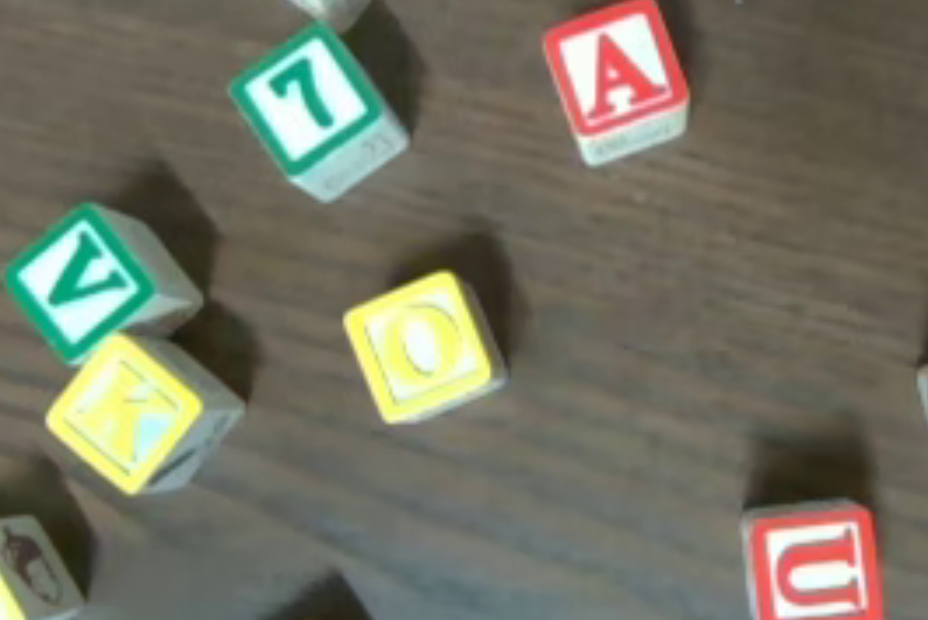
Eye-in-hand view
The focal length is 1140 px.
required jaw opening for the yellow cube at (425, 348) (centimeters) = 3.2
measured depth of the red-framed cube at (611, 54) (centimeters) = 27.9
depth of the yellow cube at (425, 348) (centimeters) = 28.1
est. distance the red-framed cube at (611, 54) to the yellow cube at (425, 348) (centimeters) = 8.5
